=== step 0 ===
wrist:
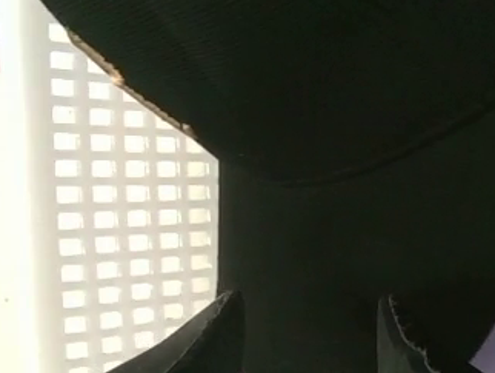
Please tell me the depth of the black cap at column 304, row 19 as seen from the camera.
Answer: Close to 11.7 centimeters.
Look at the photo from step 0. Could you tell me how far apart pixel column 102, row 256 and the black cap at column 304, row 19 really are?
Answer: Just about 15.9 centimeters.
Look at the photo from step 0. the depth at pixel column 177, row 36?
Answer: It's roughly 13.2 centimeters from the lens.
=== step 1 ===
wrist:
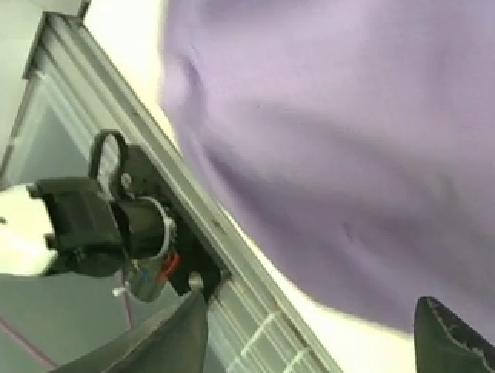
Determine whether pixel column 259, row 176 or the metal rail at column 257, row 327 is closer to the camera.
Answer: Pixel column 259, row 176, it seems.
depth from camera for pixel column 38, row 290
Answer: I'd estimate 87.0 centimeters.
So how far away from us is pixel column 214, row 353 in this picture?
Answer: Around 61.9 centimeters.
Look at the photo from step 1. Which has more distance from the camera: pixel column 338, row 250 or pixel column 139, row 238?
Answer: Pixel column 139, row 238, it's more distant.
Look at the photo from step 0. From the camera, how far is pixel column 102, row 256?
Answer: It's 24.7 centimeters away.
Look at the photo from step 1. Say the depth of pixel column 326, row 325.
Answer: Approximately 51.5 centimeters.
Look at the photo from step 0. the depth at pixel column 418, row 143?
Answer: The depth is 13.0 centimeters.
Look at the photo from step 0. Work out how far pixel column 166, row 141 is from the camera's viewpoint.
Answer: I'd say 25.8 centimeters.
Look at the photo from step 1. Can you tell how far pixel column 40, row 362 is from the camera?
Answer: It's about 87.1 centimeters away.
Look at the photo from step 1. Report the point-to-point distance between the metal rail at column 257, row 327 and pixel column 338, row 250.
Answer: It comes to 39.5 centimeters.
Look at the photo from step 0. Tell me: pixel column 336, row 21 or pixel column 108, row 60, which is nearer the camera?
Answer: Pixel column 336, row 21, by the look of it.
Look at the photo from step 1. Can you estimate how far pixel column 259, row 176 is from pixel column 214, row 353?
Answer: Looks like 47.6 centimeters.
